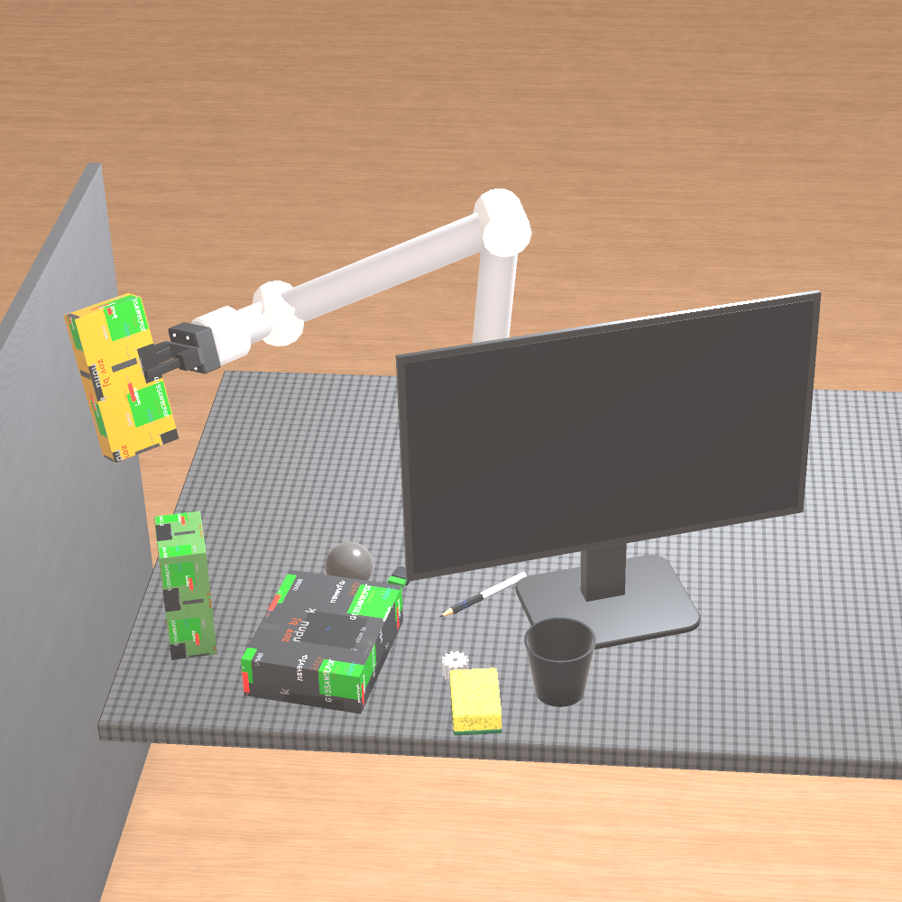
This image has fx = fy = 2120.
Tell me the distance from the viewpoint to the spot at pixel (x=266, y=205). Measure in metres.
5.37
From the cup at pixel (x=559, y=659), how far is the spot at pixel (x=643, y=236)? Measure in metres.
2.59
Of the box at pixel (x=185, y=584) and the spot at pixel (x=643, y=236), which one is farther from the camera?
spot at pixel (x=643, y=236)
Check whether the distance from the camera to the spot at pixel (x=726, y=445) exceeds 2 m. (yes/no)
Yes
From the camera's point of view, is the cup at pixel (x=559, y=659) more than 1.1 m away? (yes/no)
Yes
Of the spot at pixel (x=308, y=752) and the spot at pixel (x=577, y=575), which is a longer way from the camera?
spot at pixel (x=308, y=752)
camera to the spot at pixel (x=503, y=369) distance pls
Measure in metres.
2.61
From where this photo was taken, how far away is the spot at pixel (x=660, y=536)? Measure in metres.
2.81
